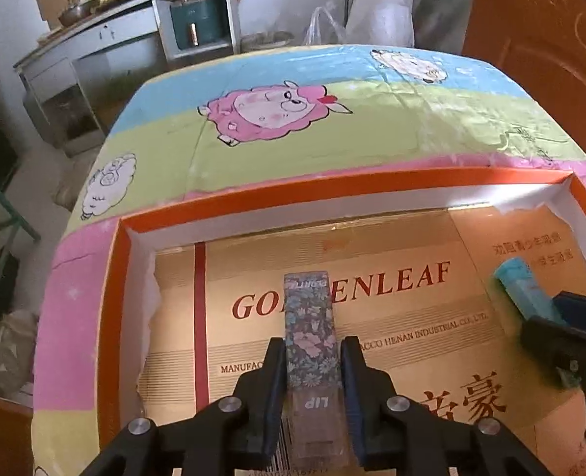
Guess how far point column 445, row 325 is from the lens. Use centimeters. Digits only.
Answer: 12
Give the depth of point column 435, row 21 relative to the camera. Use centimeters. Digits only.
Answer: 100
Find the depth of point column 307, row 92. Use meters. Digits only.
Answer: 0.27
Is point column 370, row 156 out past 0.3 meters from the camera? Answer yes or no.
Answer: no
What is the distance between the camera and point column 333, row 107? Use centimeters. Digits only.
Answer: 25
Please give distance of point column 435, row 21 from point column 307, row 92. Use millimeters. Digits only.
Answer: 1282
